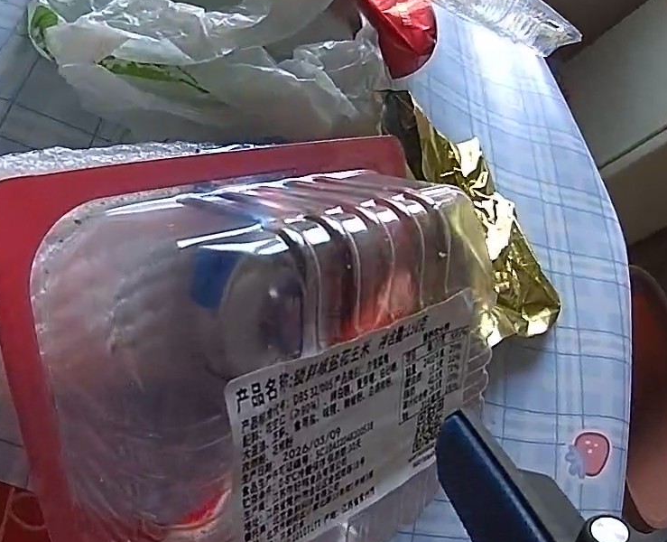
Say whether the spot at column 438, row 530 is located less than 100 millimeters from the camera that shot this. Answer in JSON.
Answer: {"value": false}
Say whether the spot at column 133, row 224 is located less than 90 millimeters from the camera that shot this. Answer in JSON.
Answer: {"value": false}
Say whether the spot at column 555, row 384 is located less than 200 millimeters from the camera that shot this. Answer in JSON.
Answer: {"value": false}
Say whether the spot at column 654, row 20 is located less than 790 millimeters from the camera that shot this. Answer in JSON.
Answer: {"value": false}
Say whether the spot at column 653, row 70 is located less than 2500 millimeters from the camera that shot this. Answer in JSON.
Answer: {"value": true}
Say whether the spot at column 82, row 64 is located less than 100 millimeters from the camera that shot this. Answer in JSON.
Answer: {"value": false}
